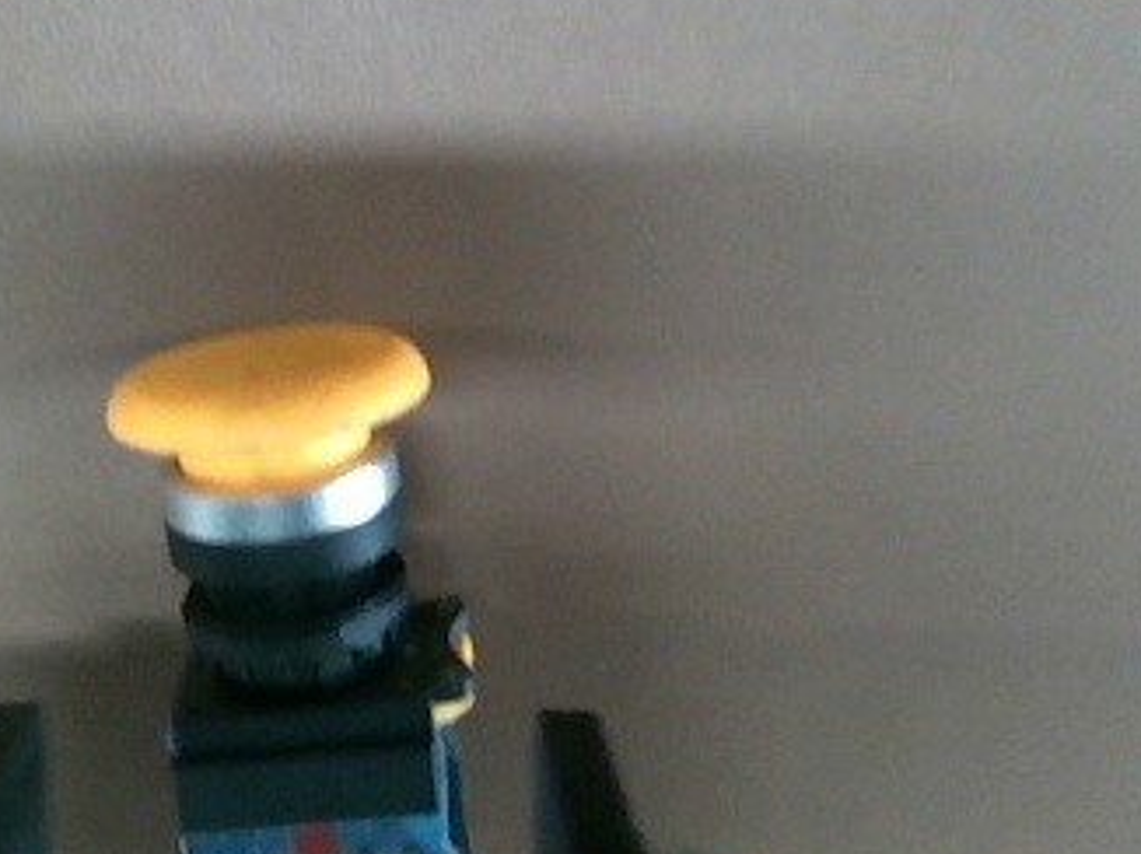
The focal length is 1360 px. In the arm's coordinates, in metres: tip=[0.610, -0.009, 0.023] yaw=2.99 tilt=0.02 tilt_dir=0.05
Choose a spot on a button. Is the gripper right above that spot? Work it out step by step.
Button: pixel (292, 614)
Where the gripper would land: (297, 781)
Offset right in the picture ≈ 0.000 m
Offset up in the picture ≈ 0.020 m
Picture right, in the arm's axes = (cos(yaw), sin(yaw)) = (cos(2.99), sin(2.99)) = (-0.989, 0.151)
Picture up, in the arm's axes = (-sin(yaw), cos(yaw)) = (-0.151, -0.989)
Move = offset right · picture right + offset up · picture up = 0.000 · (-0.989, 0.151) + 0.020 · (-0.151, -0.989) = (-0.003, -0.020) m
New position = tip + move = (0.610, -0.009) + (-0.003, -0.020) = (0.607, -0.029) m
Length of the move = √((-0.003)² + (-0.020)²) = 0.02022 m
Lined up (within 0.02 m)? 0.02022 ≥ 0.02, so no
